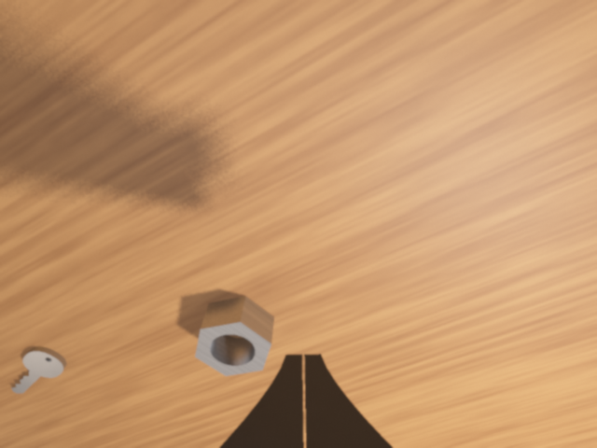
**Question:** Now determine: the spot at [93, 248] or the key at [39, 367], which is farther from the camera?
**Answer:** the key at [39, 367]

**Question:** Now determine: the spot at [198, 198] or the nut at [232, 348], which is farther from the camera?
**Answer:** the nut at [232, 348]

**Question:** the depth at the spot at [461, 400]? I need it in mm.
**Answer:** 261 mm

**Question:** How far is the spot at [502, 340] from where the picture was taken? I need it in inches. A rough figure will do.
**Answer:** 9 in

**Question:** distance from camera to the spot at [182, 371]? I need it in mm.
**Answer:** 252 mm

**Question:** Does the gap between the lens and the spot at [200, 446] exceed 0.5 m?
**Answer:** no

